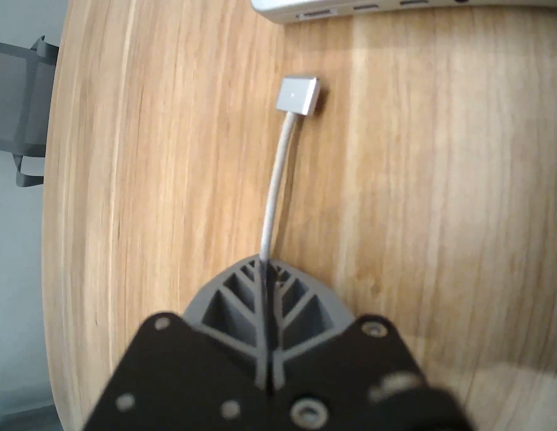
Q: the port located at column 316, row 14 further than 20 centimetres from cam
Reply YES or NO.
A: NO.
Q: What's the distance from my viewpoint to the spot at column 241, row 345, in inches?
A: About 2.9 inches.
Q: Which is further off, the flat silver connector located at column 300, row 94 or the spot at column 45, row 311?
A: The spot at column 45, row 311.
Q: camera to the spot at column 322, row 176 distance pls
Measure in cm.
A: About 10.6 centimetres.
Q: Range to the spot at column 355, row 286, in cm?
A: About 10.0 centimetres.
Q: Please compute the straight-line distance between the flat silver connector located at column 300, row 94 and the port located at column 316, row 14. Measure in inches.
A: About 1.1 inches.
